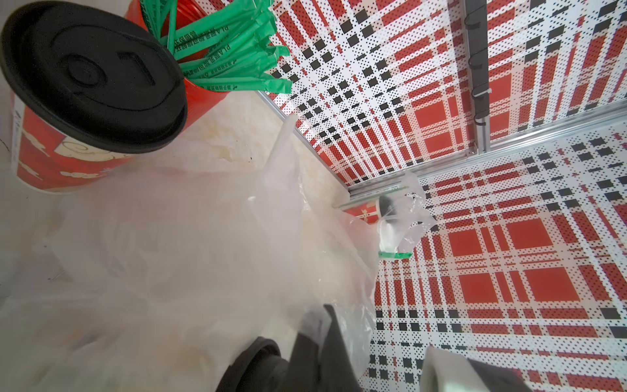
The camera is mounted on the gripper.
The distance between the camera and pixel (405,53) comes out to 492 millimeters.
As the crow flies, pixel (511,308) to pixel (451,163) is 406 millimeters.
Pixel (451,163) lies at roughly 728 millimeters from the camera.
Pixel (405,53) lies at a distance from pixel (315,352) of about 577 millimeters.
